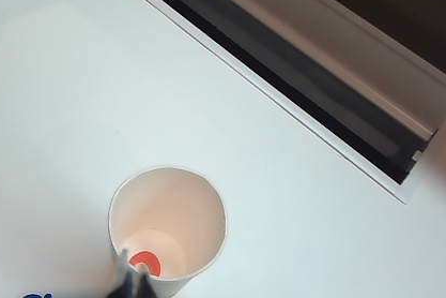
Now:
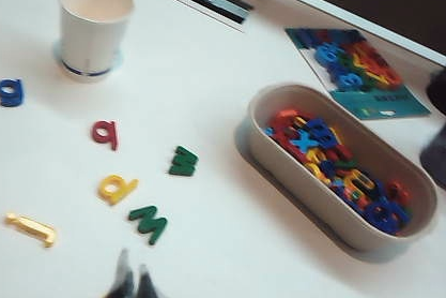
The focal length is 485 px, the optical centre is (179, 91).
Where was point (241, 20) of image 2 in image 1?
[402, 177]
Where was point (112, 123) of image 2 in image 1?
out of view
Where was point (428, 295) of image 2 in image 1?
out of view
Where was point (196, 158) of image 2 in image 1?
out of view
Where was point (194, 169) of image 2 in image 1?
out of view
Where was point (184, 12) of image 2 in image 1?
[317, 154]
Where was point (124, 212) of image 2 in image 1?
out of view
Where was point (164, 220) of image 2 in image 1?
out of view
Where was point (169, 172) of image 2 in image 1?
out of view
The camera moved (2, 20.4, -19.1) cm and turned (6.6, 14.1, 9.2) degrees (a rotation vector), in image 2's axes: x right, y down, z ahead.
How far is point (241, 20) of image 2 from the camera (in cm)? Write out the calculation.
In image 1: (402, 177)
Lens distortion: small
Without the rotation = (402, 177) rotated by (-6.6, -14.1, -9.2) degrees = (288, 201)
Disparity in y = 201 - 20 = 181 px
Pixels from centre = 201 - 91 = 110 px
Depth = (focal length × move down - pixels from centre × move ahead) / disparity = (485 × 20.4 - 110 × (-19.1)) / 181 = (9894 - (-2101)) / 181 = 11995 / 181 = 66.3 cm
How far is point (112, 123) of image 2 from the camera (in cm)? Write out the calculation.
In image 1: out of view, so can't triangulate
Depth by eye ≈ 46.0 cm
